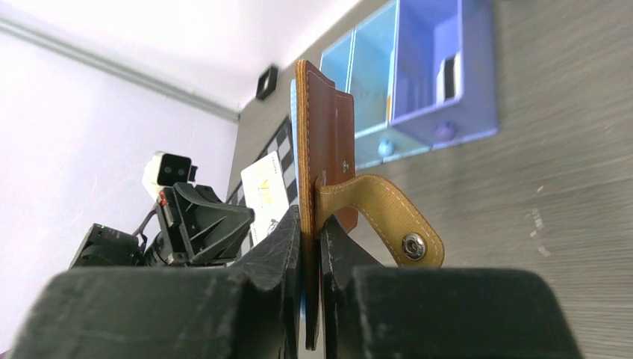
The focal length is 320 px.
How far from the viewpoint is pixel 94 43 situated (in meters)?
0.776

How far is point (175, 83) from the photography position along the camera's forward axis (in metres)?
0.896

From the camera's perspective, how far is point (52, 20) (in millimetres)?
722

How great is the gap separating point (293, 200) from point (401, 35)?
300mm

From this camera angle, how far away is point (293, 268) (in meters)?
0.084

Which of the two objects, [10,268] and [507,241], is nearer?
[507,241]

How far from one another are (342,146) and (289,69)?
0.647m

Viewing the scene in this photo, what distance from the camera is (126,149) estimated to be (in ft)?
2.671

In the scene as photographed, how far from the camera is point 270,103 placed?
0.792 m

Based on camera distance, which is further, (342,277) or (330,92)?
(330,92)

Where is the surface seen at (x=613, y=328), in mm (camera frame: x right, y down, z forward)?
(193, 97, 210)

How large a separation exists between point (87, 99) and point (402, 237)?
91.5 cm

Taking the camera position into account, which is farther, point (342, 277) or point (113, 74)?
point (113, 74)

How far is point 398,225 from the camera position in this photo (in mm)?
129

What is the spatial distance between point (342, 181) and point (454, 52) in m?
0.295

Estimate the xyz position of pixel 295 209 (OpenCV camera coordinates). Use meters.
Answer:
(-0.010, 0.013, 0.145)

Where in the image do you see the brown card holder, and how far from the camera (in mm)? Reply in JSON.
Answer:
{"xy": [325, 141], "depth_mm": 133}

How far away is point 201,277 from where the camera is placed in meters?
0.034
